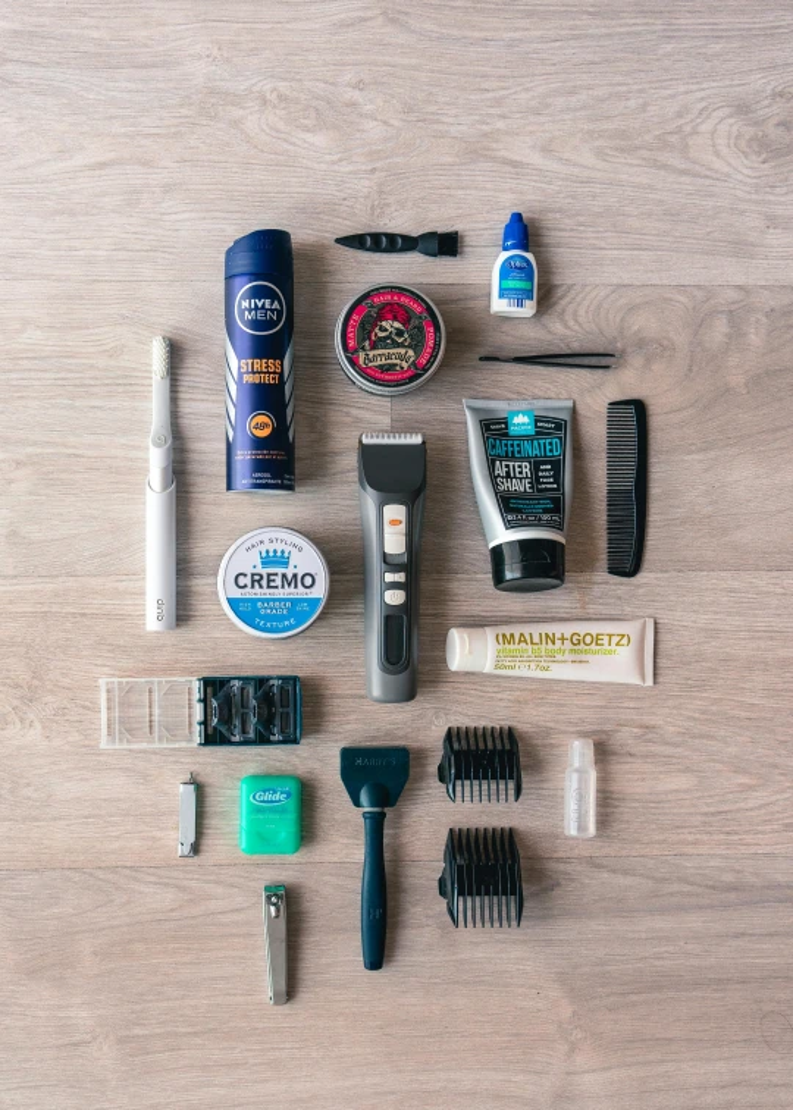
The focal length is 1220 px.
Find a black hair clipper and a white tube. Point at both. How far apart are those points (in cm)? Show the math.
Black hair clipper: at (391, 558), depth ≈ 74.3 cm
White tube: at (558, 651), depth ≈ 77.7 cm
Gap in the image plane ≈ 12.2 cm
Depth gap = 77.7 - 74.3 = 3.4 cm
Total distance = sqrt(gap in the image plane^2 + depth gap^2) = sqrt(12.2^2 + 3.4^2) = 12.7 cm
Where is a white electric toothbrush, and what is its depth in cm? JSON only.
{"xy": [160, 499], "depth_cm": 76.1}
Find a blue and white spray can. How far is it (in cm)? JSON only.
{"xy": [259, 363], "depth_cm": 74.8}
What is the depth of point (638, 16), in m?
0.793
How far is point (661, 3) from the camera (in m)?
0.795
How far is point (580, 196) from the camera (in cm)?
79.3
